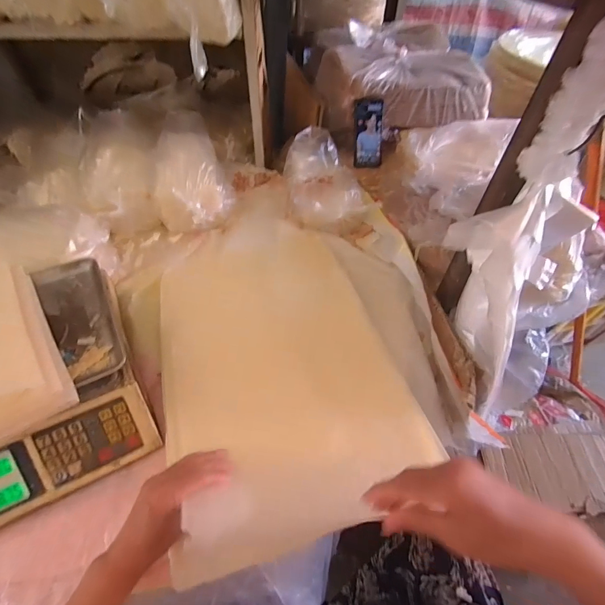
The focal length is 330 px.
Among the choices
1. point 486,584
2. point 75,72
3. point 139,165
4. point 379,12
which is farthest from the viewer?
point 379,12

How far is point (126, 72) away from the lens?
1560 mm

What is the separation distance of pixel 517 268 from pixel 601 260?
0.475 metres

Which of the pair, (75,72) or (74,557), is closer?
(74,557)

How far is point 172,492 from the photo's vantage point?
35.4cm

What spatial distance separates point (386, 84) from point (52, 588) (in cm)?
111.8

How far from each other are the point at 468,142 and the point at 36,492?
3.480ft

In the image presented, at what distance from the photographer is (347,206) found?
2.282 feet

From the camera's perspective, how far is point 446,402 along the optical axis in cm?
57.4

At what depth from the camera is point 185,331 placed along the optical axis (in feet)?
1.855

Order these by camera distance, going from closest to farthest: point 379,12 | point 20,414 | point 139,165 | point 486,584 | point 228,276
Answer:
point 20,414 → point 486,584 → point 228,276 → point 139,165 → point 379,12

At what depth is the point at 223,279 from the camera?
2.105ft

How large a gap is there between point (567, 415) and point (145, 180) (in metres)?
1.278

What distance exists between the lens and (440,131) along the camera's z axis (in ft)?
2.680

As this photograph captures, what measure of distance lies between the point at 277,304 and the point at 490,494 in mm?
422

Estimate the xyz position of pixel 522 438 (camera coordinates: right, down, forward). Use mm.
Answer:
(600, 370, 895)

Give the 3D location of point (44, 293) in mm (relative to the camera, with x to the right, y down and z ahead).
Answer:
(-399, -15, 509)

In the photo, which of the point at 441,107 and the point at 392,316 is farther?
the point at 441,107

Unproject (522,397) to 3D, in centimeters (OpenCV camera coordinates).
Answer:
(54.9, 23.7, 82.1)

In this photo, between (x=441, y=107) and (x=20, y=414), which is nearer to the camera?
(x=20, y=414)

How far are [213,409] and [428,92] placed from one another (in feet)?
3.054

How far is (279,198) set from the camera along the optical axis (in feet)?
2.638

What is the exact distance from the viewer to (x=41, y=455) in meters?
0.409
